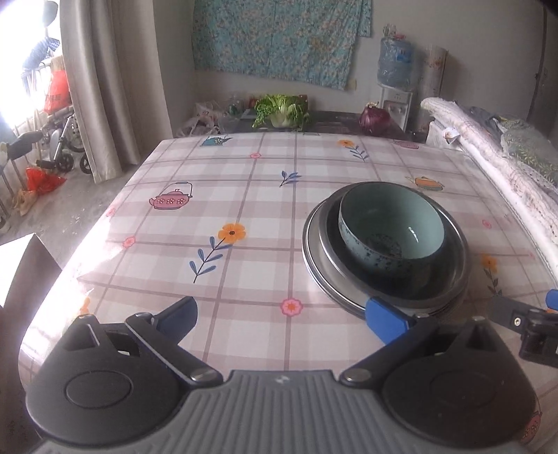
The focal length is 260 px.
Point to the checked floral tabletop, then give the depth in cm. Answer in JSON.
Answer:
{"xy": [244, 196], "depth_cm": 38.7}

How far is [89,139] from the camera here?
1157 mm

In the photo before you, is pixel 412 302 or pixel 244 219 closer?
pixel 412 302

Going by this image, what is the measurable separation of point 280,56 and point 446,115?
1.541 meters

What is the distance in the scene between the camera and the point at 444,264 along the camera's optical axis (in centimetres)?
23.4

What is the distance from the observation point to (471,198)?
0.389m

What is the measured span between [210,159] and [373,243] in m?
0.351

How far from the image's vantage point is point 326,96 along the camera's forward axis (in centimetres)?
189.0

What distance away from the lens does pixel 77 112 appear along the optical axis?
101.9 cm

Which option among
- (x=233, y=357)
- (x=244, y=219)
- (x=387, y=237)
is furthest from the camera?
(x=244, y=219)

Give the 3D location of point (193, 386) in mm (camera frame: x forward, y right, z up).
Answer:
(56, -22, -38)

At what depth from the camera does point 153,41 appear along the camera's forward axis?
110.9 cm

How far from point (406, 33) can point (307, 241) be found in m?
2.110

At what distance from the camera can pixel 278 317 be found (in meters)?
0.244

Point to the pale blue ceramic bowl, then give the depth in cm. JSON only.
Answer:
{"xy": [390, 226], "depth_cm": 28.4}

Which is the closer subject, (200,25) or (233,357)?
(233,357)

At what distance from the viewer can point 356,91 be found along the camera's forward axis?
1829 mm

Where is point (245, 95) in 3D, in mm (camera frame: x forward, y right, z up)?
(1913, -293, 1178)

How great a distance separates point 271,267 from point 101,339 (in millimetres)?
227
